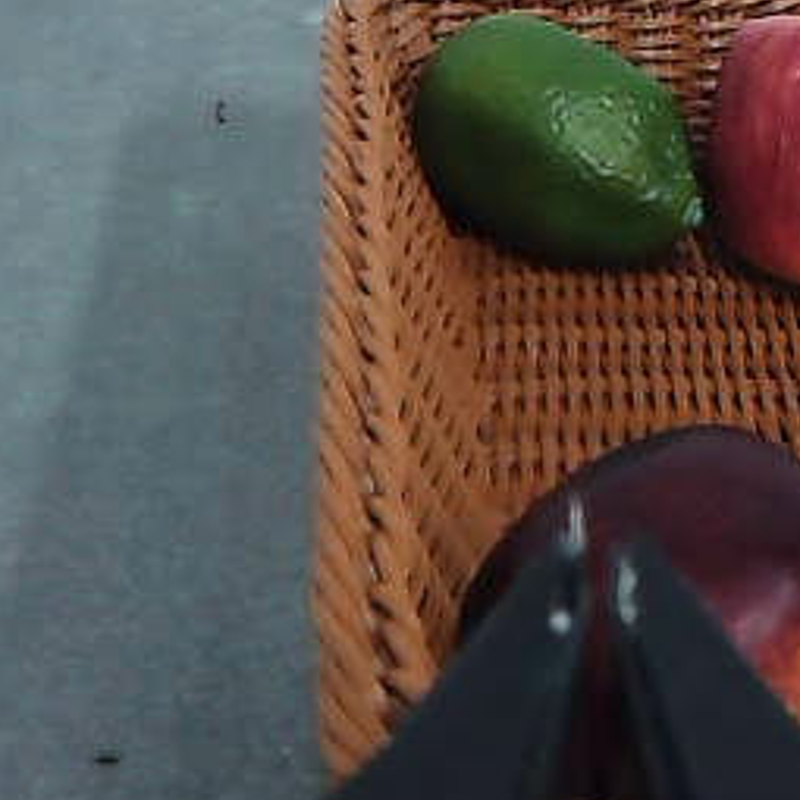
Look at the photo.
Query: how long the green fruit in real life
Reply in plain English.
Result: A ruler laid along the green fruit would read about 3.1 inches.
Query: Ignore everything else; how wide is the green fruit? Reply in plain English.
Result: The estimated width of the green fruit is 2.2 inches.
